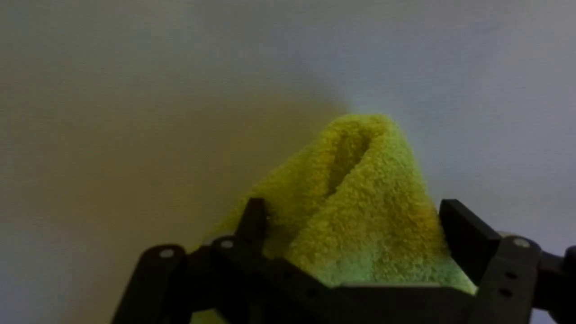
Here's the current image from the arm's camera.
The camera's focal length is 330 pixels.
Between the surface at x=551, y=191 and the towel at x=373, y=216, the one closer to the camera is the towel at x=373, y=216.
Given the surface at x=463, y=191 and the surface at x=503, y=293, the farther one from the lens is the surface at x=463, y=191.
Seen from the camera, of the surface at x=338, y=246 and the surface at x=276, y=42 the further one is the surface at x=276, y=42.
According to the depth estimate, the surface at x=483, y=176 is 18.7 cm from the camera.
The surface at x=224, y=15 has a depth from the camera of 16.5 cm.
